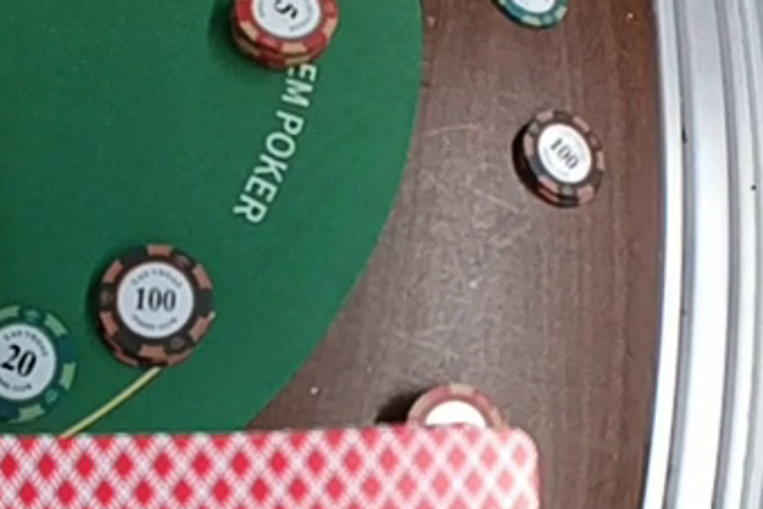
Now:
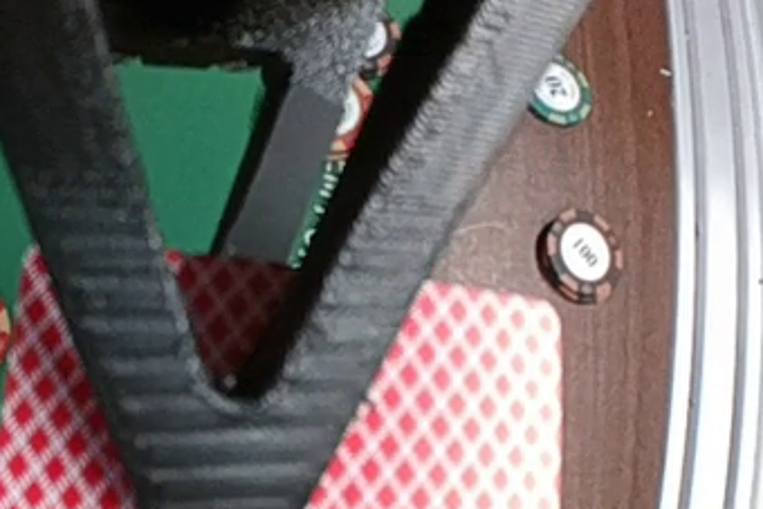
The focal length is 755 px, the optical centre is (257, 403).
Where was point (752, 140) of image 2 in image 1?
[740, 45]
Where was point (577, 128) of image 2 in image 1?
[553, 30]
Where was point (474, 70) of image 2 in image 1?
moved
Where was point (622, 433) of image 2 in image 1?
[611, 341]
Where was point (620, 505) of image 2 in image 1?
[611, 417]
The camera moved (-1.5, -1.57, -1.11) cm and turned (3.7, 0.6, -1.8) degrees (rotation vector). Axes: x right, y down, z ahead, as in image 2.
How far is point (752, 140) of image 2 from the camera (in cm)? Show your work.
Same point in image 1: (740, 45)
Lens distortion: too large to triangulate
Depth by eye ≈ 33.7 cm
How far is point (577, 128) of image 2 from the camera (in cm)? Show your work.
Same point in image 1: (553, 30)
Lens distortion: too large to triangulate
Depth by eye ≈ 32.1 cm
